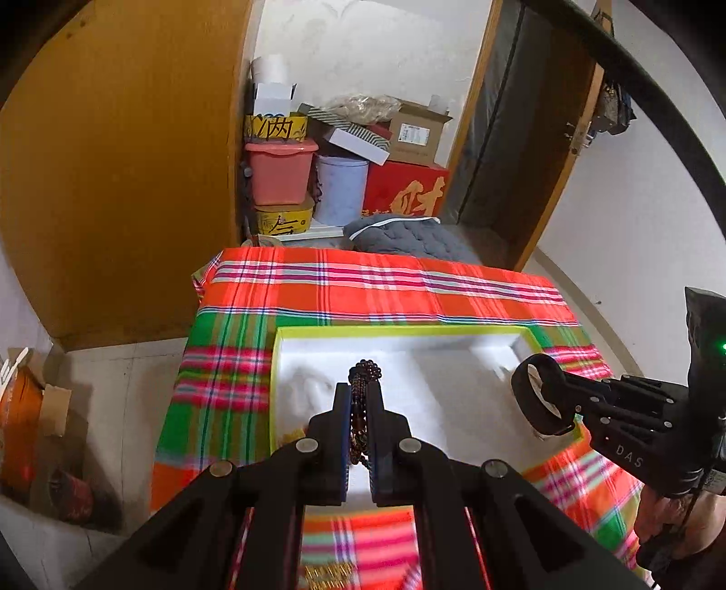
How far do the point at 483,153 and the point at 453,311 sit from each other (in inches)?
66.50

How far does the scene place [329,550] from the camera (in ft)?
0.46

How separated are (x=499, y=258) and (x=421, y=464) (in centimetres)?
191.8

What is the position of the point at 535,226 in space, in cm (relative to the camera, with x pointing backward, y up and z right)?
(-103.1, 40.8, 79.5)

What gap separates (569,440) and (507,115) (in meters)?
1.94

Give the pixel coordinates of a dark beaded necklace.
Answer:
(362, 395)

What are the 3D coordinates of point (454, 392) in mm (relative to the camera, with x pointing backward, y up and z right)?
(-251, -72, 92)

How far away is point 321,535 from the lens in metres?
0.15

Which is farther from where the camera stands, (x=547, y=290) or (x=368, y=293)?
(x=547, y=290)

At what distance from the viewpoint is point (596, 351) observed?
0.34 m

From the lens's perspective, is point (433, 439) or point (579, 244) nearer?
point (433, 439)

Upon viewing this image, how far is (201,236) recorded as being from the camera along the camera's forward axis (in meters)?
0.57

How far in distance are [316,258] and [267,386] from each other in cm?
19.5

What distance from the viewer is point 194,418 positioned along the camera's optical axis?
18.6 centimetres

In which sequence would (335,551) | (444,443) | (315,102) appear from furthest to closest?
(315,102) > (444,443) > (335,551)

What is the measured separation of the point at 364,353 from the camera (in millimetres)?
262

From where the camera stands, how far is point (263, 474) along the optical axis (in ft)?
0.21

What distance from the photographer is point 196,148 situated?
0.42 m
